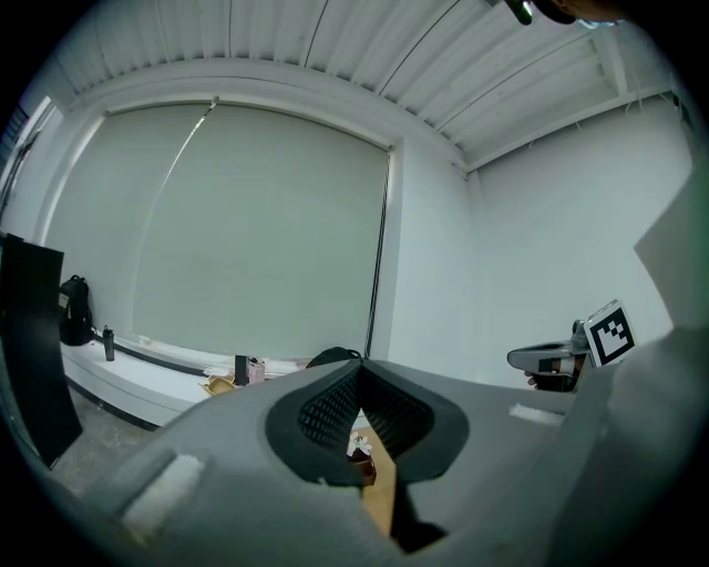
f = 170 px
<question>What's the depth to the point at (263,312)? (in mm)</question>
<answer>970 millimetres</answer>
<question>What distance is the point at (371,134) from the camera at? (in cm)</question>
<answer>125.9 centimetres</answer>
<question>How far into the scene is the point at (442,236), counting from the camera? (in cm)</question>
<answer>130.9 centimetres</answer>
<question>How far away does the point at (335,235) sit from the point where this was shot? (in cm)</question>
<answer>118.1 centimetres</answer>
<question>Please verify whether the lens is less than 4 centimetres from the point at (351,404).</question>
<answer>Nope</answer>
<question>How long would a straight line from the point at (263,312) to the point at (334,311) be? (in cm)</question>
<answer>47.1 centimetres</answer>
